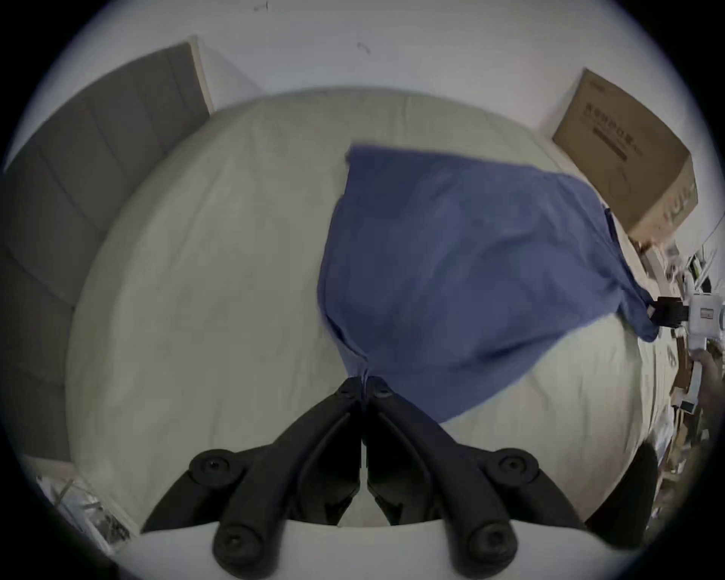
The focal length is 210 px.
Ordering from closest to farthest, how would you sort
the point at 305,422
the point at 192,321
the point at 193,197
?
the point at 305,422
the point at 192,321
the point at 193,197

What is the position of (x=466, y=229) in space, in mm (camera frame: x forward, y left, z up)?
(219, -117, 69)

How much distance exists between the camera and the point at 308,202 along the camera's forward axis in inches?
8.79

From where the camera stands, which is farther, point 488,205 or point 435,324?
point 488,205

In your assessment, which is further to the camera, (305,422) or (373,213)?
(373,213)

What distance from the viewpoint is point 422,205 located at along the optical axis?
0.753 ft

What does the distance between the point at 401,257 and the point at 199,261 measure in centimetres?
21.2

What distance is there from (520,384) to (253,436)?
0.22 meters

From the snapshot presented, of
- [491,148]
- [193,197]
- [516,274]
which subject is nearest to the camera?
[516,274]

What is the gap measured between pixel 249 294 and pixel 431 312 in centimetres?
15.9

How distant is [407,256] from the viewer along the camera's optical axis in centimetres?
20.0

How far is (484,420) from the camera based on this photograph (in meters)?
0.13

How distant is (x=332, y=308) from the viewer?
0.553 feet

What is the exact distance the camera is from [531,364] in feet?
0.50

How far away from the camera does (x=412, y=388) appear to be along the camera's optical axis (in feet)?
0.50

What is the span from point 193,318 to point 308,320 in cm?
11.5

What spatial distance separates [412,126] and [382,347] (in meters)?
0.43

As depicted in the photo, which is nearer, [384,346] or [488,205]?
[384,346]

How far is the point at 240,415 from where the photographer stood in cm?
12.9

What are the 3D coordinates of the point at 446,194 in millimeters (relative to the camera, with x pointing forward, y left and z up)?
(242, -106, 123)

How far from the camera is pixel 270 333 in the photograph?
15.9 cm

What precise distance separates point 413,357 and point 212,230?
0.25 m

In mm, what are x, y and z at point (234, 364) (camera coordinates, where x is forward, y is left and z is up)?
(146, 103, -59)
